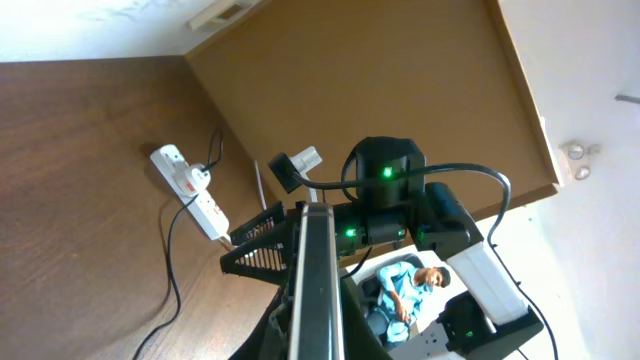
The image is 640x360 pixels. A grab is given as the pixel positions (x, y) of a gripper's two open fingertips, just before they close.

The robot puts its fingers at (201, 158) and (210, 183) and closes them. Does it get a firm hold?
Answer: Yes

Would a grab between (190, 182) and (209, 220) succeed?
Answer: No

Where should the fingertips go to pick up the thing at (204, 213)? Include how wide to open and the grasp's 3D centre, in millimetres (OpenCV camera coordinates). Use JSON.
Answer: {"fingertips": [[193, 155], [212, 194]], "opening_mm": 83, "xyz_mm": [-224, -11, 619]}

